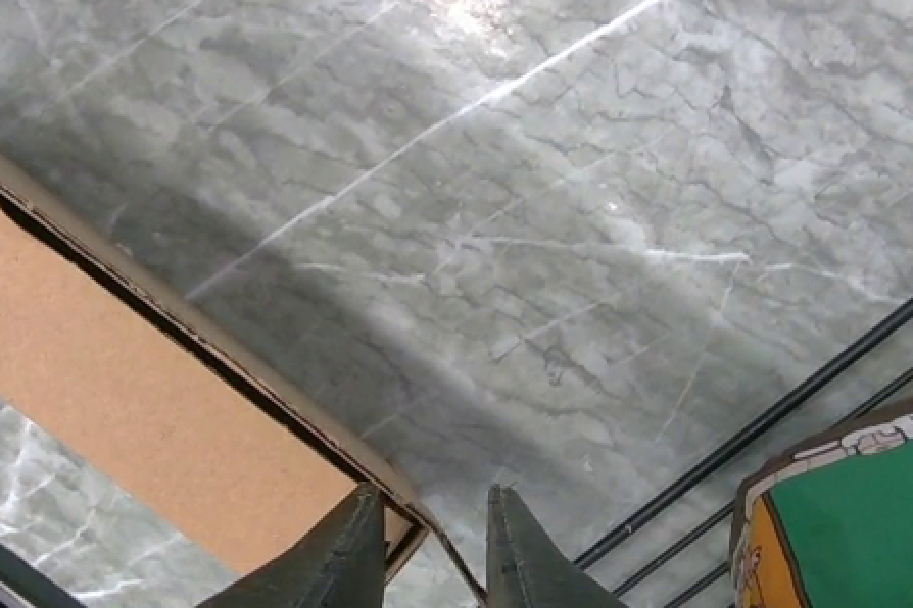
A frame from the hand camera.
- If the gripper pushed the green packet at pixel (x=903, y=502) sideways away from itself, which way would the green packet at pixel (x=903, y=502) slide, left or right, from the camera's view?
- Right.
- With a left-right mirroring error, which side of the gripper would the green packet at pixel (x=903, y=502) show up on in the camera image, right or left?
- Left.
